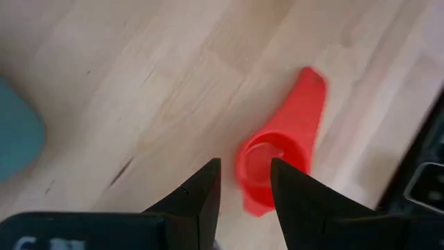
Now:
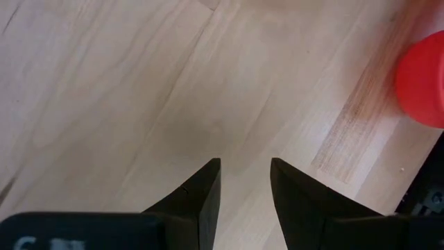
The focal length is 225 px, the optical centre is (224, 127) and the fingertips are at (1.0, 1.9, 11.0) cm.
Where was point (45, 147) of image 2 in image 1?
[149, 145]
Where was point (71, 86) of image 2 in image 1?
[166, 114]
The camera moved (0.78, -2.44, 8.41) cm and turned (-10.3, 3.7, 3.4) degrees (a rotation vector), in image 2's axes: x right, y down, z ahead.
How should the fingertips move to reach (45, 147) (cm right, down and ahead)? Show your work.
Same point in image 1: (149, 145)
Lens distortion: small
With the camera's turn undone = (149, 145) rotated by (10.3, -3.7, -3.4) degrees = (132, 109)
Disparity in x = 132 - 45 = 87 px
Pixels from centre = 132 - 224 = -92 px
Depth = (focal length · move right - pixels from centre · move ahead) / disparity = (225 · 0.78 - (-92) · 8.41) / 87 = (175.5 - (-773.72)) / 87 = 949.22 / 87 = 10.9 cm
Right of the camera = (x - centre x) · depth / focal length = (45 - 224) · 10.9 / 225 = -8.7 cm
Down from the camera = (y - centre y) · depth / focal length = (147 - 127) · 10.9 / 225 = 1.0 cm
From the fingertips = (right, down, depth) - fingertips = (-8.7, 1.0, 10.9) - (1.0, 1.9, 11.0) = (-9.7, -0.9, -0.1) cm
Is that point where the fingertips would close? no
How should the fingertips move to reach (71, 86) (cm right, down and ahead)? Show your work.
Same point in image 1: (166, 114)
Lens distortion: small
With the camera's turn undone = (166, 114) rotated by (10.3, -3.7, -3.4) degrees = (147, 76)
Disparity in x = 147 - 71 = 76 px
Pixels from centre = 147 - 224 = -77 px
Depth = (focal length · move right - pixels from centre · move ahead) / disparity = (225 · 0.78 - (-77) · 8.41) / 76 = (175.5 - (-647.57)) / 76 = 823.07 / 76 = 10.8 cm
Right of the camera = (x - centre x) · depth / focal length = (71 - 224) · 10.8 / 225 = -7.3 cm
Down from the camera = (y - centre y) · depth / focal length = (86 - 127) · 10.8 / 225 = -2.0 cm
From the fingertips = (right, down, depth) - fingertips = (-7.3, -2.0, 10.8) - (1.0, 1.9, 11.0) = (-8.3, -3.9, -0.2) cm
Is that point where the fingertips would close? no
